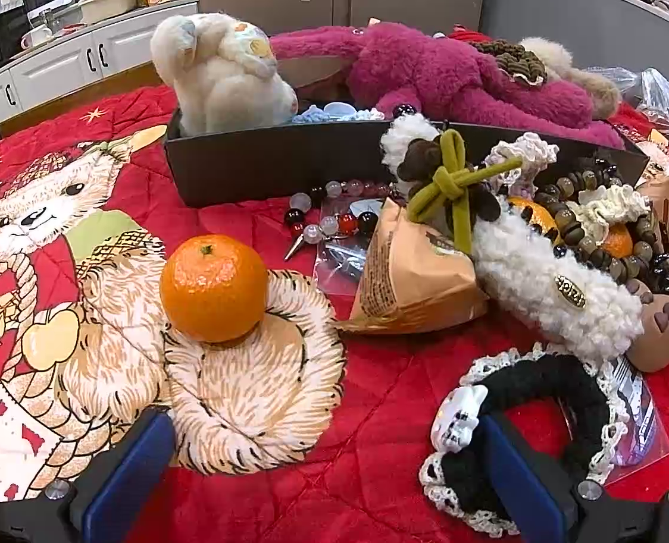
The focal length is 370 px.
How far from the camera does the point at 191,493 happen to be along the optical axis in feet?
0.291

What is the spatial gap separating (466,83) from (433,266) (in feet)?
0.491

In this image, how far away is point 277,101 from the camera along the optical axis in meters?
0.163

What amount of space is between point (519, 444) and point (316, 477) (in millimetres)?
60

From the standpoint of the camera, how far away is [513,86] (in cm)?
20.5

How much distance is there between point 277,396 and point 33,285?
0.456 ft

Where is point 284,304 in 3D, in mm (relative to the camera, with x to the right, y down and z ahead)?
(-19, 12, 138)

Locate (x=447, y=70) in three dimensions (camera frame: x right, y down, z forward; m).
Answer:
(0.068, -0.123, 0.190)

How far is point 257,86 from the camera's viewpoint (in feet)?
0.493

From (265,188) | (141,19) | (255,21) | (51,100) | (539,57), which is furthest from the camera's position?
(141,19)

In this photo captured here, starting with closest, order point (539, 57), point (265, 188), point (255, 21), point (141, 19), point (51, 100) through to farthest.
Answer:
point (265, 188) < point (539, 57) < point (51, 100) < point (255, 21) < point (141, 19)

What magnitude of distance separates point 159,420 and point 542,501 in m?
0.106

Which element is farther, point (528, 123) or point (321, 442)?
point (528, 123)

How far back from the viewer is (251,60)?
5.62 inches

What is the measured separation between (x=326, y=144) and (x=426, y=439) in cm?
12.9

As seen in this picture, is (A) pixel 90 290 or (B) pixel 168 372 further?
(A) pixel 90 290

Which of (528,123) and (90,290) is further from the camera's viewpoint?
(528,123)

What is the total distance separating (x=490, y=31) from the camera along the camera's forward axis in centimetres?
100.8

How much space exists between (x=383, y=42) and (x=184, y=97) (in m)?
0.122

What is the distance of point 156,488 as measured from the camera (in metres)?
0.088

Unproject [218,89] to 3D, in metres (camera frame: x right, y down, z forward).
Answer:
(-0.051, -0.084, 0.145)

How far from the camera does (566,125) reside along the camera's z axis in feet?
0.672

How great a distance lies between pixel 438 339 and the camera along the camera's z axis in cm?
12.8
